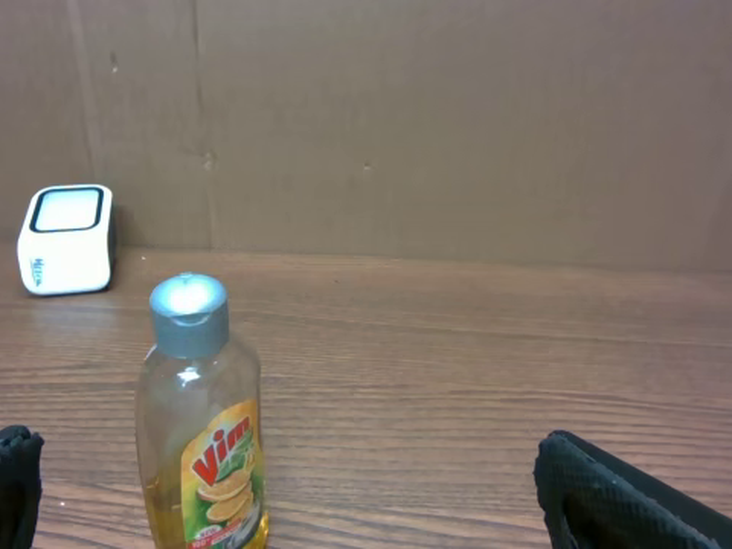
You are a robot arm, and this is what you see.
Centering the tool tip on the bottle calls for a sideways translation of 4.2 cm to the left.
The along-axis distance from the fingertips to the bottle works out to 9.2 cm.
